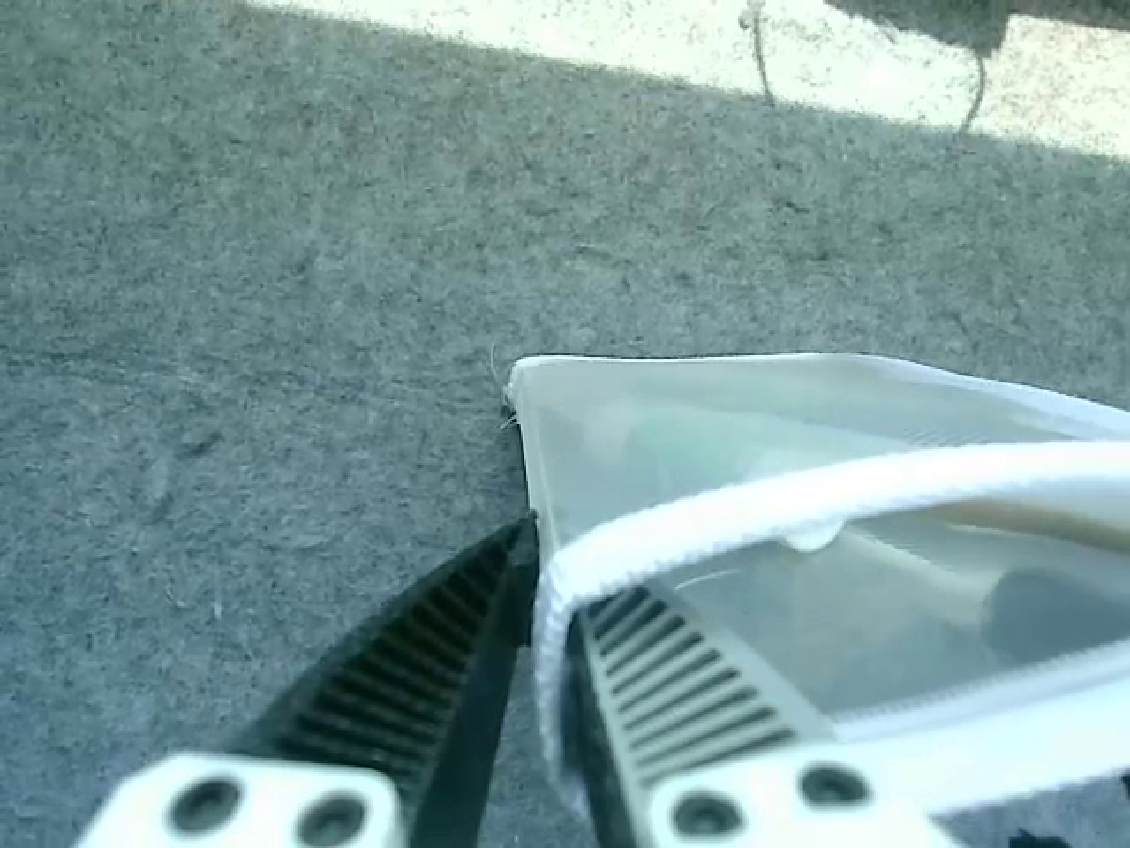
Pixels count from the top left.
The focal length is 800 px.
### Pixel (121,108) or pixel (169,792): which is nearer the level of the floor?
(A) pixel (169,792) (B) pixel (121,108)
B

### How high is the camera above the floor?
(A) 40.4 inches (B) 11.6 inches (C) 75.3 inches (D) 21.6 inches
B

